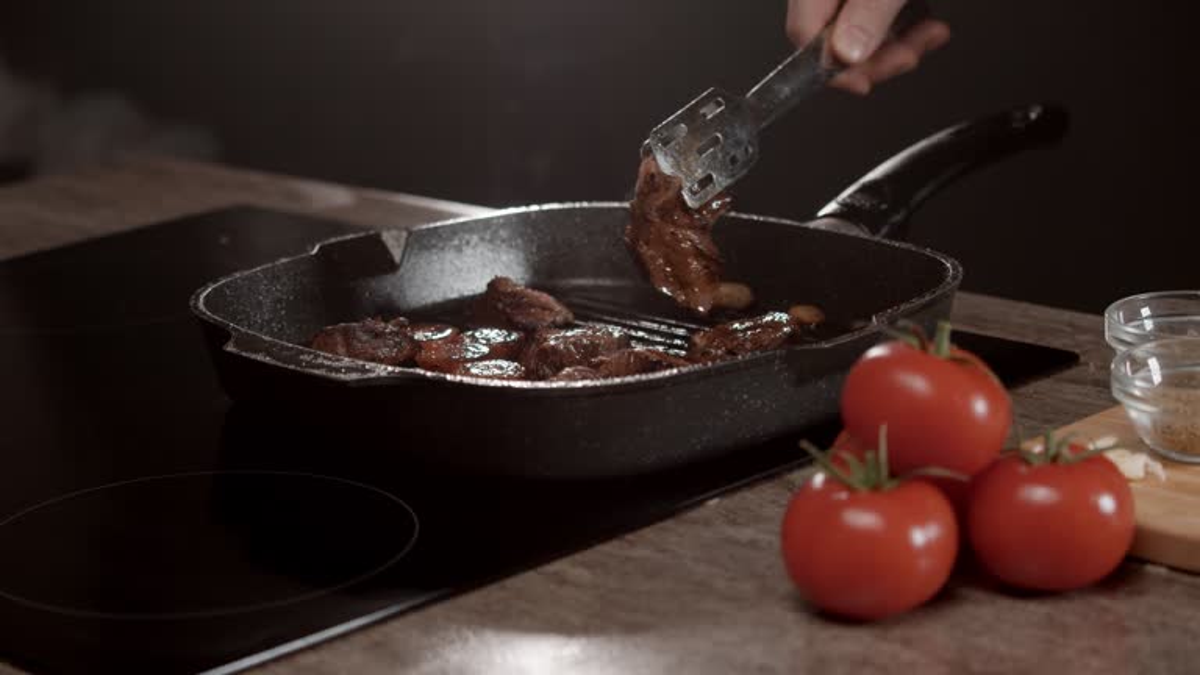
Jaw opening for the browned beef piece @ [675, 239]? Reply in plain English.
The browned beef piece @ [675, 239] measures 5.1 cm across.
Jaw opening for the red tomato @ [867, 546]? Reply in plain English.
The red tomato @ [867, 546] measures 6.2 cm across.
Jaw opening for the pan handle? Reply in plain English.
The pan handle measures 2.4 cm across.
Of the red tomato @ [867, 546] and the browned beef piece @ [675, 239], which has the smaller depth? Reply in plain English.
Looking at the red tomato @ [867, 546] and the browned beef piece @ [675, 239], the camera sits closer to the red tomato.
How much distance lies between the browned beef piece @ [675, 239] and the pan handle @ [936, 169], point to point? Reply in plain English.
The browned beef piece @ [675, 239] and the pan handle @ [936, 169] are 15.0 cm apart.
